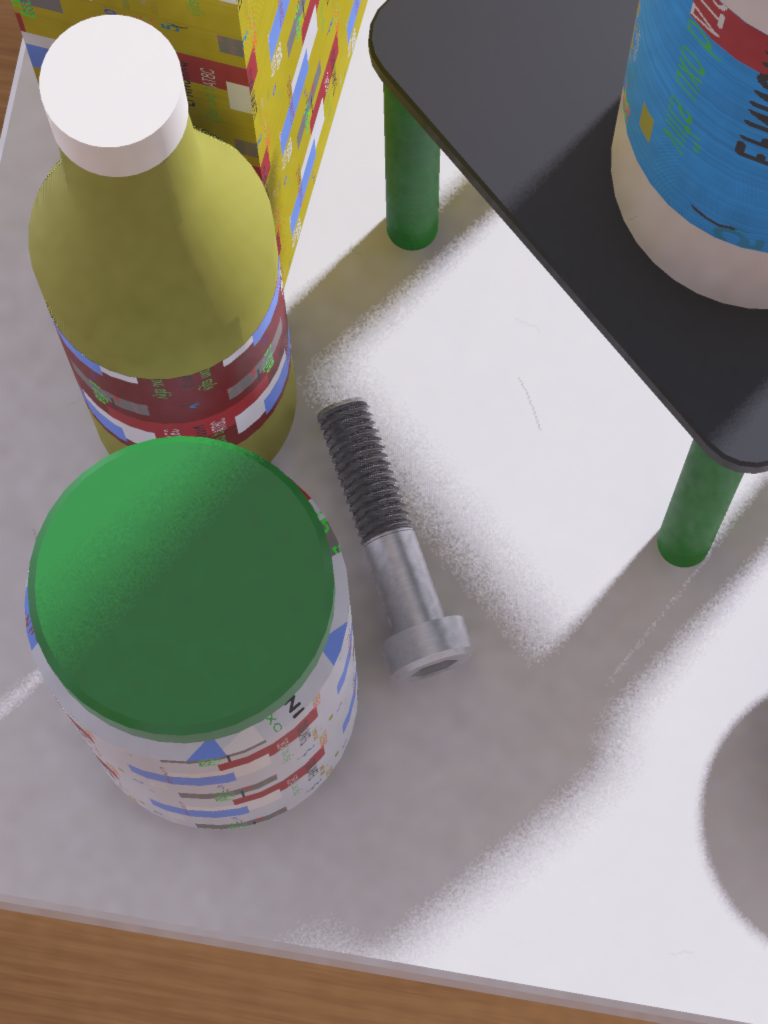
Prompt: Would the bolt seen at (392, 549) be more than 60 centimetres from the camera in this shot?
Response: Yes.

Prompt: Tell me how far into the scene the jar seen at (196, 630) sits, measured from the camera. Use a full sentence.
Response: From the viewpoint of this photo, the jar seen at (196, 630) is 63.2 centimetres away.

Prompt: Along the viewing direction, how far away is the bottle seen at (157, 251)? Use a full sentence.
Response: In camera coordinates, the bottle seen at (157, 251) has a depth of 62.7 centimetres.

